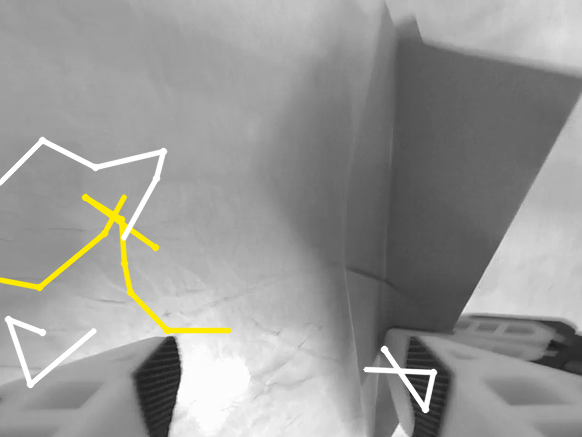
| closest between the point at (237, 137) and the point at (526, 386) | The point at (526, 386). |
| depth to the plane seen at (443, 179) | 5.5 inches. |
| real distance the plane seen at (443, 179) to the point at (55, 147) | 5.1 inches. |
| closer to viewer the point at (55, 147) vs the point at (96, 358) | The point at (96, 358). |
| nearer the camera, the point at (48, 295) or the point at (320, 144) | The point at (48, 295). |
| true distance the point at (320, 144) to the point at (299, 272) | 2.2 inches. |
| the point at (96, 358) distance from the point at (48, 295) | 1.7 inches. |
